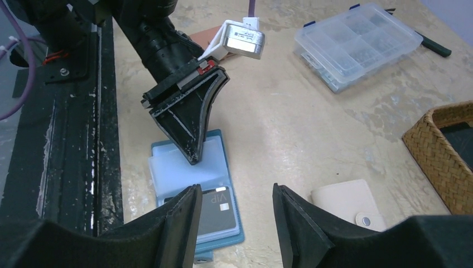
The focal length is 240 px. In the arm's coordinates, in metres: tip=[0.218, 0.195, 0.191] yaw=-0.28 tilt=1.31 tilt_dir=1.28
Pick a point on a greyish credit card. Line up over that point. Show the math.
Greyish credit card: pixel (217, 212)
Where the gripper would land: (234, 246)
Offset right in the picture ≈ -0.021 m
Offset up in the picture ≈ 0.039 m
Picture right, in the arm's axes = (cos(yaw), sin(yaw)) = (cos(-0.28), sin(-0.28)) = (0.961, -0.276)
Picture up, in the arm's axes = (-sin(yaw), cos(yaw)) = (0.276, 0.961)
Move = offset right × picture right + offset up × picture up = -0.021 × (0.961, -0.276) + 0.039 × (0.276, 0.961) = (-0.009, 0.043) m
New position = tip + move = (0.218, 0.195) + (-0.009, 0.043) = (0.209, 0.238) m
Length of the move = √((-0.009)² + 0.043²) = 0.044 m
Lined up before moving (within 0.02 m)? 0.044 ≥ 0.02, so no
